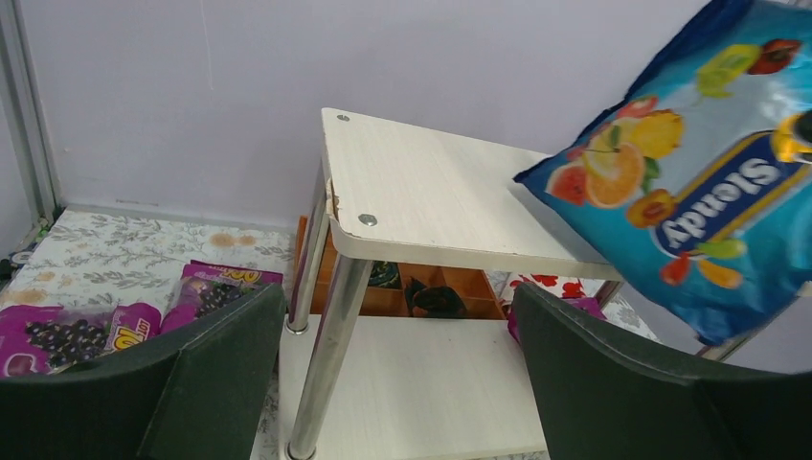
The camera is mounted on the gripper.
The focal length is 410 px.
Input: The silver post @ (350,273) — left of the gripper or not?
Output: yep
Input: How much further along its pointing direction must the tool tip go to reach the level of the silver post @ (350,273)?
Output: That'd be 0.069 m.
